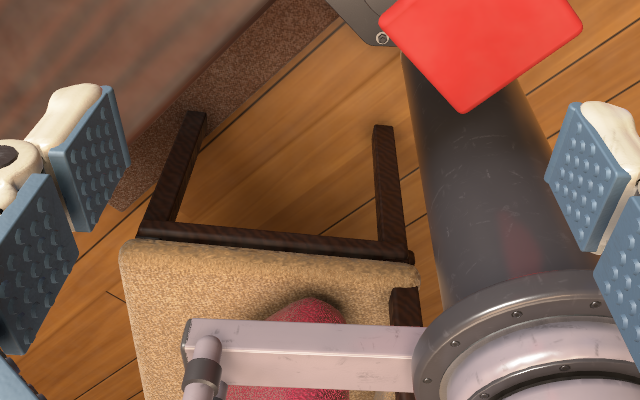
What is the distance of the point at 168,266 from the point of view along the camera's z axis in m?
0.897

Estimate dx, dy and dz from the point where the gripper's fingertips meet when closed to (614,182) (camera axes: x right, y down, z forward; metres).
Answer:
(0.053, 0.013, -0.028)

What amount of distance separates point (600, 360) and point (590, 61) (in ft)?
3.424

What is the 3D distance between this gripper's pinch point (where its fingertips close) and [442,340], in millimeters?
217

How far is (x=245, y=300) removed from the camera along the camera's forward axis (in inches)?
36.99

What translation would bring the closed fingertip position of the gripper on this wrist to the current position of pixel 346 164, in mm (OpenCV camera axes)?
(59, -69, 1220)

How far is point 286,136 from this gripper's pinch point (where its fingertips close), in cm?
118.4

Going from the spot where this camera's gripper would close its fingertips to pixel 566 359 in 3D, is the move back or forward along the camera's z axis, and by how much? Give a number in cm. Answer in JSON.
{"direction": "forward", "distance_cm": 14.9}

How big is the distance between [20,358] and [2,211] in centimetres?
215.2

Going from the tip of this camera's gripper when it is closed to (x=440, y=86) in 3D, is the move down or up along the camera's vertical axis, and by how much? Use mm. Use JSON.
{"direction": "up", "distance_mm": 60}

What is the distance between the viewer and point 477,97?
1.265 feet

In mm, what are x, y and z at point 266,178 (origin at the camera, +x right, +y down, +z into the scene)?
(-132, -53, 1395)

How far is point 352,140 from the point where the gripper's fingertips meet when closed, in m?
1.184

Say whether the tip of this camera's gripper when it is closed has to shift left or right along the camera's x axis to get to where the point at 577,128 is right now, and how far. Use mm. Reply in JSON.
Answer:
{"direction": "right", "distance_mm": 53}

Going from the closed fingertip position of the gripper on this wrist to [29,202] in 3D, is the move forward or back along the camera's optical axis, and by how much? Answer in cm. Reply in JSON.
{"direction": "back", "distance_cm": 3.9}

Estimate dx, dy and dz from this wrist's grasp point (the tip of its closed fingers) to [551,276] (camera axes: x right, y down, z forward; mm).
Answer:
(120, 58, 164)

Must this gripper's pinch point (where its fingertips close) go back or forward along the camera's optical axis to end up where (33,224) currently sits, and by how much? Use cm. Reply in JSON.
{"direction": "back", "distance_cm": 3.8}

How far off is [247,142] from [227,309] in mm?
491

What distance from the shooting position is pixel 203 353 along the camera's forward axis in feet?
1.171

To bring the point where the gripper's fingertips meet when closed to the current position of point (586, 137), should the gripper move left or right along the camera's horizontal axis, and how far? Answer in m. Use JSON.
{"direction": "right", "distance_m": 0.053}
